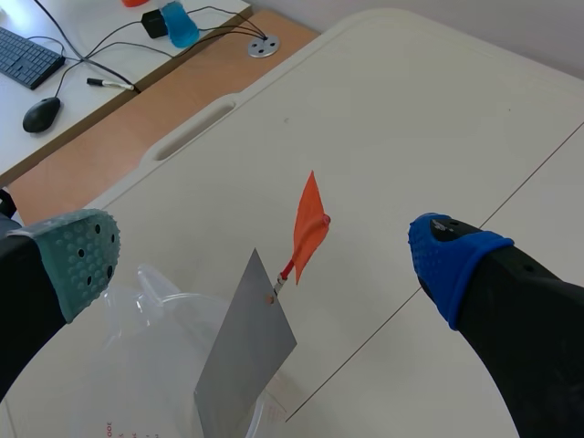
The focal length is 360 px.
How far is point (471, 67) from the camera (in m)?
0.341
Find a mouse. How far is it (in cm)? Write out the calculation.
Pixel: (39, 118)
Endpoints: (26, 130), (58, 98)
Apparent size = √((58 − 26)² + (130 − 98)²) = 45 px
Physical size ≈ 10.1 cm
Depth = focal length × physical size ÷ apparent size = 360 × 10.1 ÷ 45 = 80.8 cm
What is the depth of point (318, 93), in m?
0.363
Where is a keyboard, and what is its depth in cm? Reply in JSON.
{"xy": [27, 63], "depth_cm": 90.8}
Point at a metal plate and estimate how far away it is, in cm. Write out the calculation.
Pixel: (260, 47)
Endpoints: (248, 50), (279, 42)
Apparent size = √((279 − 248)² + (50 − 42)²) = 32 px
Physical size ≈ 7.2 cm
Depth = focal length × physical size ÷ apparent size = 360 × 7.2 ÷ 32 = 81.0 cm
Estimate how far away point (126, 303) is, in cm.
28.7
